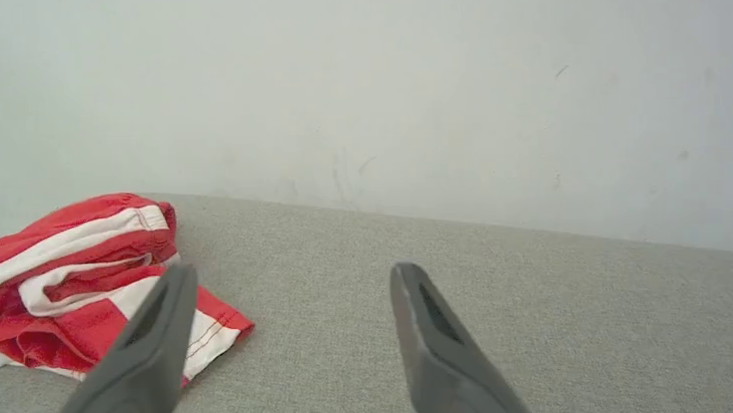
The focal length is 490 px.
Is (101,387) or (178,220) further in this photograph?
(178,220)

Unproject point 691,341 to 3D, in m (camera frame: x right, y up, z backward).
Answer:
(0.210, -0.088, -0.328)

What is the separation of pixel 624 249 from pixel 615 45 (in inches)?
9.01

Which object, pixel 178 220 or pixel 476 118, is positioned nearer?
pixel 178 220

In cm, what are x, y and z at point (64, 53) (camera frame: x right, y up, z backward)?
(-39.5, 20.2, -60.7)

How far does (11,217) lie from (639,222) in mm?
927

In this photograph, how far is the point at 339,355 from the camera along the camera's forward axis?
29.2 cm

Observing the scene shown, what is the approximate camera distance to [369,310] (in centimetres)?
33.6

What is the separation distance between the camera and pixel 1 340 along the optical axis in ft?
0.83

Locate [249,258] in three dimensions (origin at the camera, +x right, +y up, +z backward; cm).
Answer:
(-9.6, -4.2, -39.0)

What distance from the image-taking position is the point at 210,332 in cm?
28.1

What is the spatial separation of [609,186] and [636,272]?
0.23 metres

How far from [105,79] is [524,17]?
514 millimetres

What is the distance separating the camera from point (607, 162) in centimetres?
60.4

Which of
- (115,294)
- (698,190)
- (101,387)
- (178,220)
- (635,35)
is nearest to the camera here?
(101,387)

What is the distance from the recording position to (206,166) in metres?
0.66

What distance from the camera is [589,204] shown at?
63.0cm

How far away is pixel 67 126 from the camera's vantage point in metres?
0.66

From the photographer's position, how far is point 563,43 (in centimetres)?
55.0

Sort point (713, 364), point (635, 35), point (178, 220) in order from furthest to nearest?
point (635, 35), point (178, 220), point (713, 364)

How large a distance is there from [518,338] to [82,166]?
2.128 feet

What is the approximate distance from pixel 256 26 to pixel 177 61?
114mm

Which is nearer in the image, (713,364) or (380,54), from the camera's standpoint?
(713,364)
